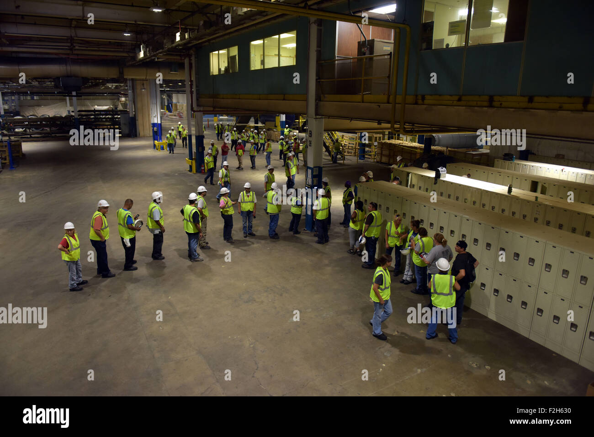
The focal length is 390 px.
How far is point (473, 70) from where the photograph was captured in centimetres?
864

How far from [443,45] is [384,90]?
3.06 metres

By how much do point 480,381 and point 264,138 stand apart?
29131 millimetres

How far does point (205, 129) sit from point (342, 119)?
40.8m

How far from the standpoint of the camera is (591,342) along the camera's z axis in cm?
664

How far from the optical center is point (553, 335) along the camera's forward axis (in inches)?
283

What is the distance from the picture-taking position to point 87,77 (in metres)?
31.7

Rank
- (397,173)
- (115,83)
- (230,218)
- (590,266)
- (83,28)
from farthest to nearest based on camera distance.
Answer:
(115,83), (83,28), (397,173), (230,218), (590,266)

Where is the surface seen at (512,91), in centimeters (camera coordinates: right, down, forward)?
(437, -258, 800)

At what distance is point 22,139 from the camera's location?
37.7m

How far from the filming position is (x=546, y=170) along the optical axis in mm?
14797

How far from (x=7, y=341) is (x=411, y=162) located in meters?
21.4

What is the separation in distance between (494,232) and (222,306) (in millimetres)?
5958

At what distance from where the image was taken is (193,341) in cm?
746

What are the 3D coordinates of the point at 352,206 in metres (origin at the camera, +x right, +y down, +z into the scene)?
(2.46, -0.53, 17.62)

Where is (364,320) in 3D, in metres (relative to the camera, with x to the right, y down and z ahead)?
(1.42, 2.14, 8.27)

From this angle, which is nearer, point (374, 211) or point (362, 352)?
point (362, 352)

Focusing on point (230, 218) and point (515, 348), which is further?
point (230, 218)

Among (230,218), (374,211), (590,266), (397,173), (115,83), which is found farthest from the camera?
(115,83)

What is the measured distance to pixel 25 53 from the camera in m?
28.6

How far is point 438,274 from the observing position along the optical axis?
702cm

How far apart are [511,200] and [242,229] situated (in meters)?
8.43

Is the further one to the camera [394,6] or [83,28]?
[83,28]
